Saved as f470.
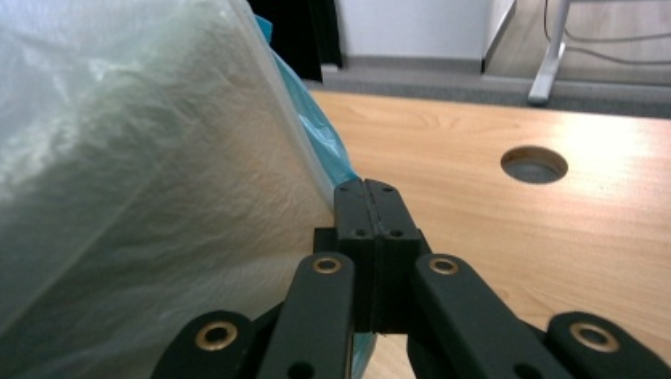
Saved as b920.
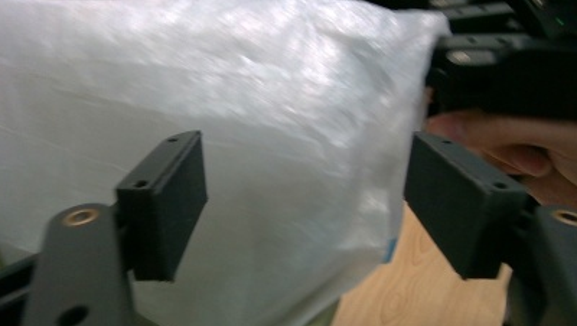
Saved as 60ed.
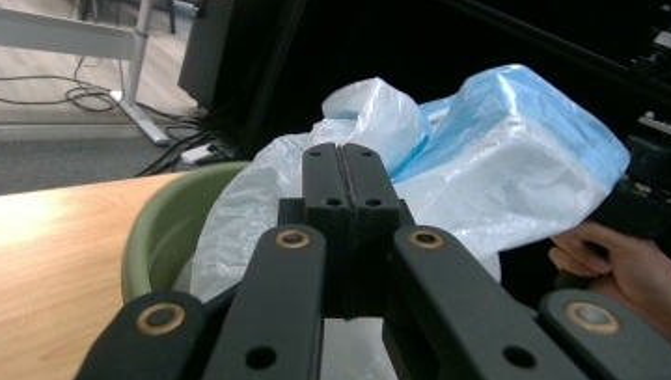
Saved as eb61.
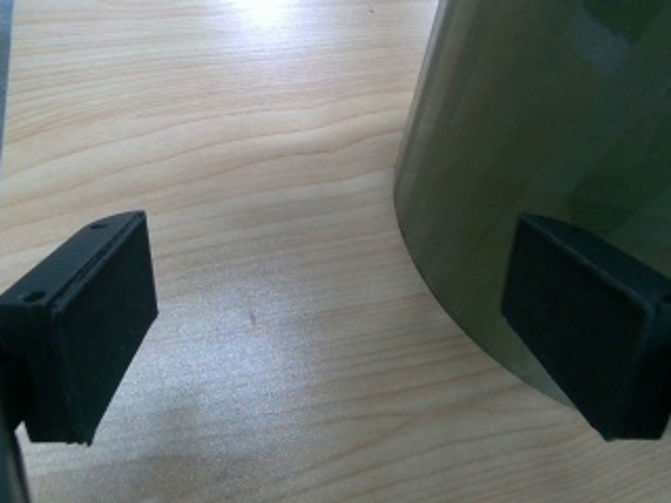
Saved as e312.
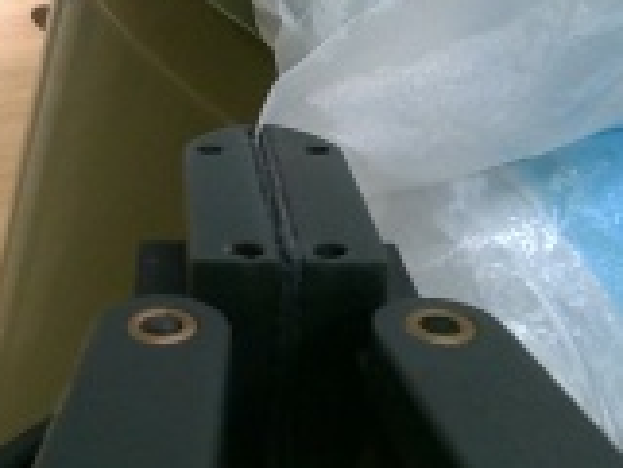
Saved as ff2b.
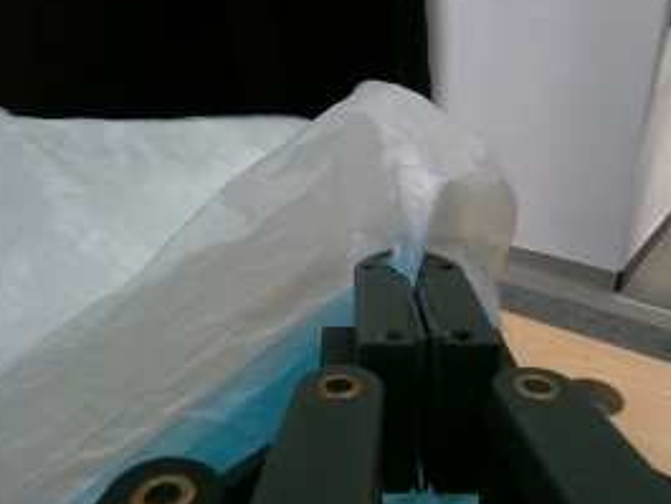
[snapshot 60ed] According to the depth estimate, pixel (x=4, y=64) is 185 centimeters from the camera.
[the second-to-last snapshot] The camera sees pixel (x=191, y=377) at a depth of 7 centimeters.
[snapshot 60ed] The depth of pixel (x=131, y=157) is 168 centimeters.
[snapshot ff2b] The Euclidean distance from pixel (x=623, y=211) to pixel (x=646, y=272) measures 31 centimeters.
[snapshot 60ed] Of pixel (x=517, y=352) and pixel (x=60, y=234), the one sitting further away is pixel (x=60, y=234).
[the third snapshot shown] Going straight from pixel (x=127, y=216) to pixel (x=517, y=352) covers 49 centimeters.
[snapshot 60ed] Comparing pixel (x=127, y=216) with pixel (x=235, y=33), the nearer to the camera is pixel (x=127, y=216).
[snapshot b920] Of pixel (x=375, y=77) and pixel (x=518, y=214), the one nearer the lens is pixel (x=518, y=214).
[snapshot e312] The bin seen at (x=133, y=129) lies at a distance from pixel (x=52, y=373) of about 8 centimeters.
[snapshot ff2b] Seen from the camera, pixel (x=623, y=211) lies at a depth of 170 centimeters.
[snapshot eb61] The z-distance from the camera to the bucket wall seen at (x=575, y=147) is 10 centimeters.
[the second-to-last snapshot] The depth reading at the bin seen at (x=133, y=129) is 17 centimeters.
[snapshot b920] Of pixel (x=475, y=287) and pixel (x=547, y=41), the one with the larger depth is pixel (x=475, y=287).
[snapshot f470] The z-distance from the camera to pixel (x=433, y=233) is 26 centimeters.
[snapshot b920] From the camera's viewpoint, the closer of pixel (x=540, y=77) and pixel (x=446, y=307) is pixel (x=540, y=77).
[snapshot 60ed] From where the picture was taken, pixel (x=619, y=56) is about 109 centimeters away.
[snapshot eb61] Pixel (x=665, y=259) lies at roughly 9 centimeters from the camera.
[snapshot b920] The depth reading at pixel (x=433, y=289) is 37 centimeters.
